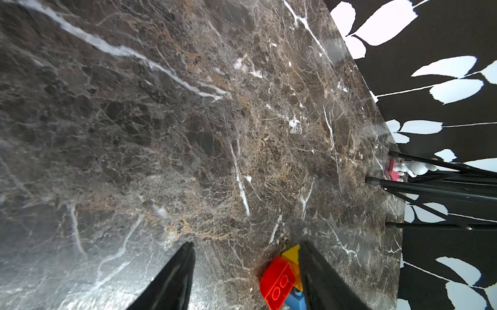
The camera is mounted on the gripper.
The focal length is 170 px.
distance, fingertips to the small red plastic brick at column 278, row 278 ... 14.8 centimeters
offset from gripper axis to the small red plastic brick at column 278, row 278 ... right: 4.1 centimeters and down: 13.0 centimeters
